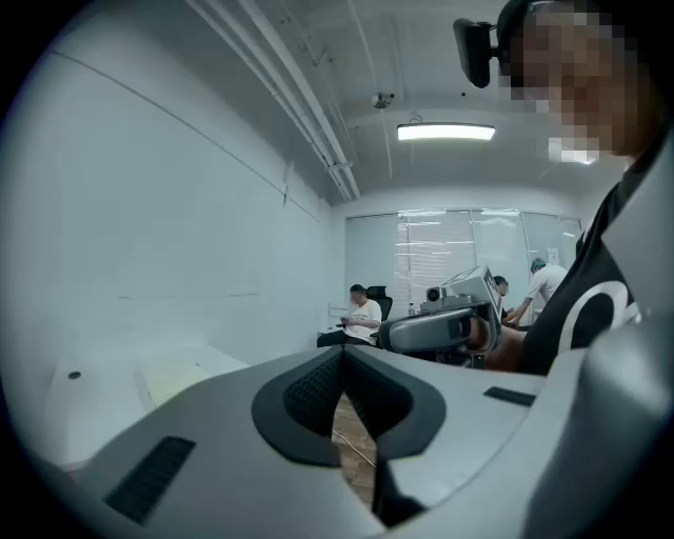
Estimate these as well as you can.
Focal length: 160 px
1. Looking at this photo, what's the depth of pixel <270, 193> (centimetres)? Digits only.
142.5
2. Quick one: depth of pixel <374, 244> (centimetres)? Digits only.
265.1
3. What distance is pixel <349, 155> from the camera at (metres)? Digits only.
2.342
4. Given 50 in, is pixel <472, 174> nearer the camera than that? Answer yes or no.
no
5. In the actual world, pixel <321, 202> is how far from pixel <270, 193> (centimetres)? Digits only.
125.0
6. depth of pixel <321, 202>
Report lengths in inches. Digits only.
100.7
